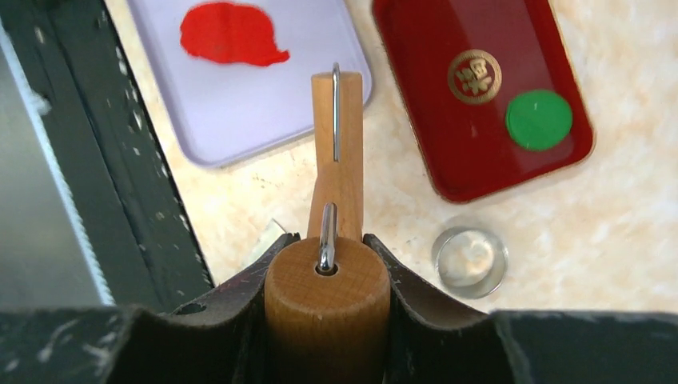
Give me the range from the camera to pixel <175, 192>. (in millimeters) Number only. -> 392
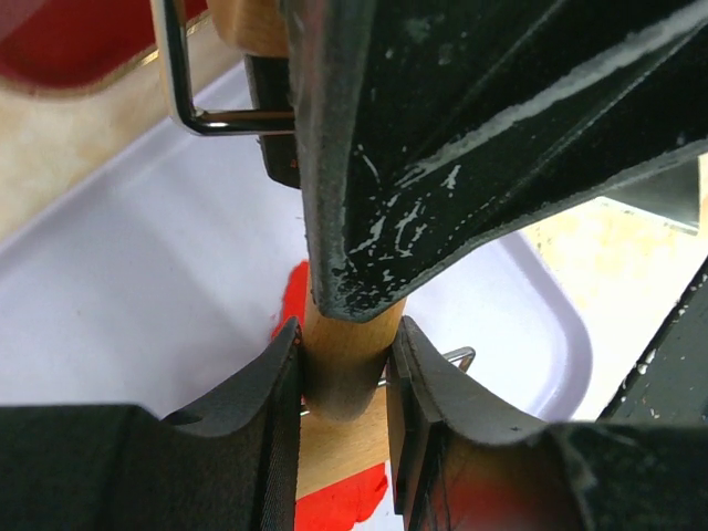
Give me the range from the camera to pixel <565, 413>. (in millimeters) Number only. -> 244
